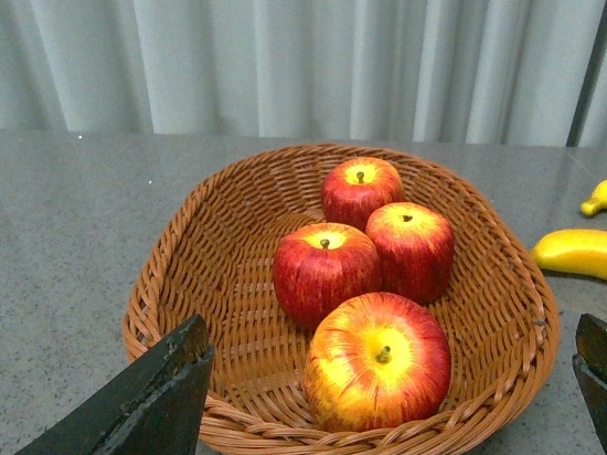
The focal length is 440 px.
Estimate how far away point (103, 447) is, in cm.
6.3
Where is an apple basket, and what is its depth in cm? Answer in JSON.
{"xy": [206, 268], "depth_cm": 31.9}
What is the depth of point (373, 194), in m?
0.345
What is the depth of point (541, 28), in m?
0.630
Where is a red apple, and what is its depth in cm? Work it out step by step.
Location: (363, 183)
Endpoints: (325, 216), (393, 165)
Apparent size = √((393 − 325)² + (216 − 165)²) = 85 px
Real size ≈ 7.2 cm
Depth = focal length × real size / apparent size = 440 × 7.2 / 85 = 37.3 cm
